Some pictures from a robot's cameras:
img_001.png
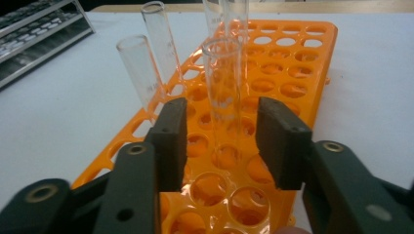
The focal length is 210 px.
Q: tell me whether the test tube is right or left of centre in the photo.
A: left
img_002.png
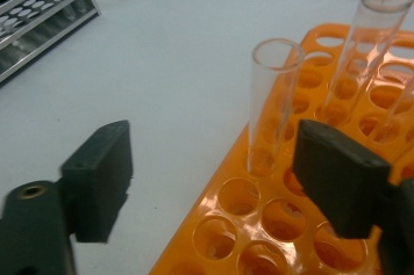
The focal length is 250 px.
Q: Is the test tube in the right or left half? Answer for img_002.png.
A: right
